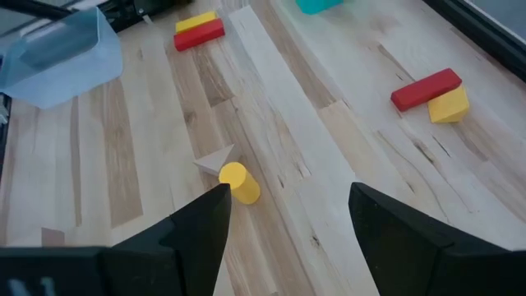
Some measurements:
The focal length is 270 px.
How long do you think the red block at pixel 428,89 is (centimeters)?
8.0 centimetres
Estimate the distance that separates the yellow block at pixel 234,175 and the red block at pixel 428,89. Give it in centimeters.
25.4 centimetres
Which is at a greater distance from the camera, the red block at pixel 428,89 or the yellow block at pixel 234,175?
the red block
